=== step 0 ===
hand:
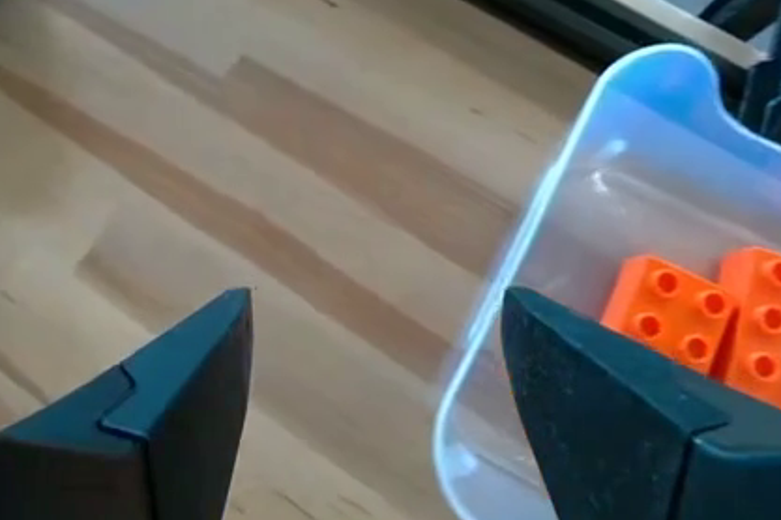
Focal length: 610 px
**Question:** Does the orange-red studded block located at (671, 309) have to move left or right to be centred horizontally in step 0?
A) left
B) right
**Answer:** A) left

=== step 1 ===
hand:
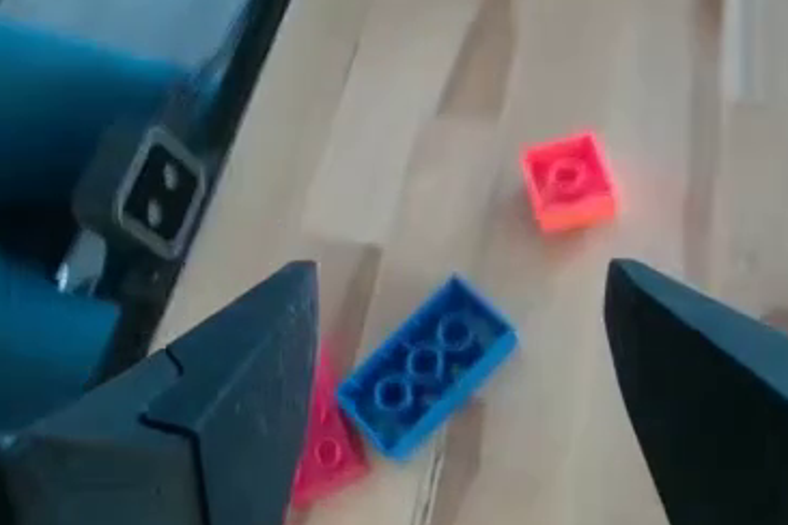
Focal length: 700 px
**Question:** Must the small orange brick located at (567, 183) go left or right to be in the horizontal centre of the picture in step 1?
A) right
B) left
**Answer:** B) left

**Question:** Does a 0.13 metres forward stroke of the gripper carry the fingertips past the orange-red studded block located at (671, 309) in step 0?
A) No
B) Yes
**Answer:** B) Yes

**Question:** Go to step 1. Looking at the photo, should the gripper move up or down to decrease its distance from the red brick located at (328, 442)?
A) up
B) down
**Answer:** B) down

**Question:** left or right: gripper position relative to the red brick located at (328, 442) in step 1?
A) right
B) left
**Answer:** A) right

